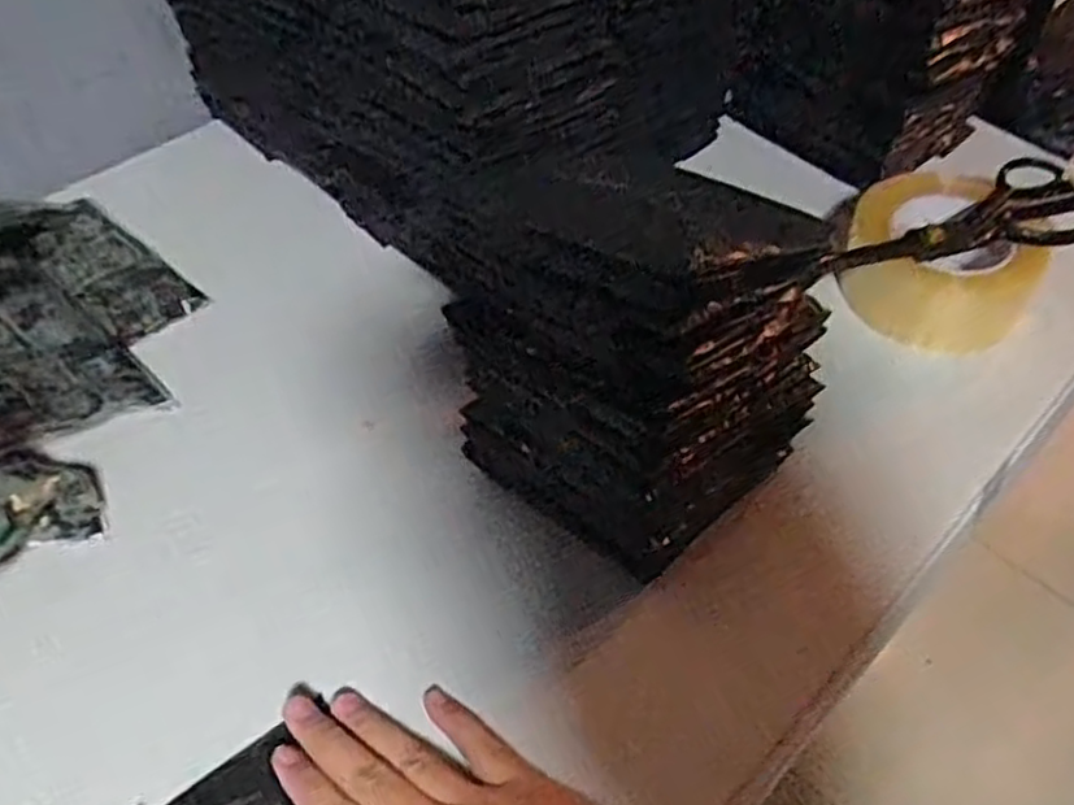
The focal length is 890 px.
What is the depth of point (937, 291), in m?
0.569
